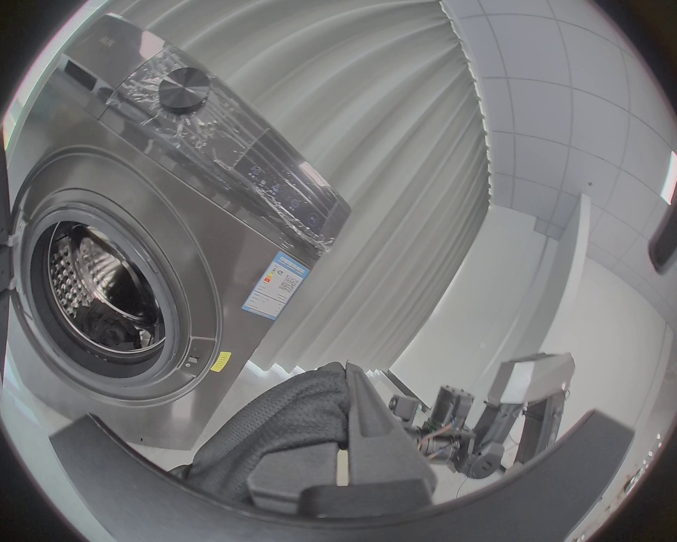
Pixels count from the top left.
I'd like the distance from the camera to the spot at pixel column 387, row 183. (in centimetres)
88.4 centimetres
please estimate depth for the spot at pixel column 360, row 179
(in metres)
0.756 metres
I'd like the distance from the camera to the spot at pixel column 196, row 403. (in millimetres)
273 millimetres
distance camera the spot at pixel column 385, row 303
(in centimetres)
132.3 centimetres
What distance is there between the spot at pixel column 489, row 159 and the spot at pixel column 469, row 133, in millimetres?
853 millimetres
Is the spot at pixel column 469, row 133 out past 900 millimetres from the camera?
yes
